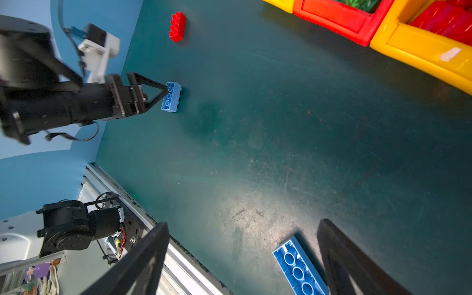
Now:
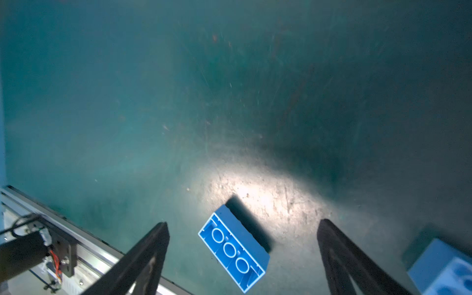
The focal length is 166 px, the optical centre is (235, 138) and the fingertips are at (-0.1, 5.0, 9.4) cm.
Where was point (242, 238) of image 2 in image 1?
[310, 267]
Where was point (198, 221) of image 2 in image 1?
[266, 242]
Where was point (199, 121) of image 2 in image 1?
[283, 165]
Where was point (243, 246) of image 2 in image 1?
[312, 274]
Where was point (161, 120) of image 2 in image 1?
[250, 155]
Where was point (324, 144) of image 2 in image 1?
[389, 214]
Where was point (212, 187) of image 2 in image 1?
[283, 219]
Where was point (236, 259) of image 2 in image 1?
[303, 283]
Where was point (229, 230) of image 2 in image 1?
[301, 257]
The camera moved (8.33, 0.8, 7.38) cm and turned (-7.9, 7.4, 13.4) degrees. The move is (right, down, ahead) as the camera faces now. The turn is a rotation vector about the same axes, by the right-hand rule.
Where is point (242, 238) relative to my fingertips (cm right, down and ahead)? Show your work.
Same point in image 1: (310, 267)
Lens distortion: small
Corrected for the turn = (310, 267) rotated by (7.9, -7.4, -13.4) degrees = (302, 213)
Shift in x = 302 − 242 = 60 px
Pixels from centre = 302 − 235 = 67 px
Depth = (focal length × move right − pixels from centre × move ahead) ÷ shift = (166 × 8.33 − 67 × 7.38) ÷ 60 = (1382.78 − 494.46) ÷ 60 = 888.32 ÷ 60 = 14.8 cm
Right of the camera ≈ 0.6 cm
Down from the camera ≈ 8.4 cm
Offset = (right, down, depth) − fingertips = (0.6, 8.4, 14.8) − (-0.1, 5.0, 9.4) = (0.7, 3.4, 5.4) cm
Between the fingers? no
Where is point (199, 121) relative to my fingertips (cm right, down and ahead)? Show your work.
Same point in image 1: (283, 165)
Lens distortion: small
Corrected for the turn = (283, 165) rotated by (7.9, -7.4, -13.4) degrees = (262, 133)
Shift in x = 262 − 199 = 63 px
Pixels from centre = 262 − 235 = 27 px
Depth = (focal length × move right − pixels from centre × move ahead) ÷ shift = (166 × 8.33 − 27 × 7.38) ÷ 63 = (1382.78 − 199.26) ÷ 63 = 1183.52 ÷ 63 = 18.8 cm
Right of the camera = (x − centre x) × depth ÷ focal length = (199 − 235) × 18.8 ÷ 166 = -4.1 cm
Down from the camera = (y − centre y) × depth ÷ focal length = (121 − 138) × 18.8 ÷ 166 = -1.9 cm
Offset = (right, down, depth) − fingertips = (-4.1, -1.9, 18.8) − (-0.1, 5.0, 9.4) = (-4.0, -6.9, 9.4) cm
Between the fingers? no
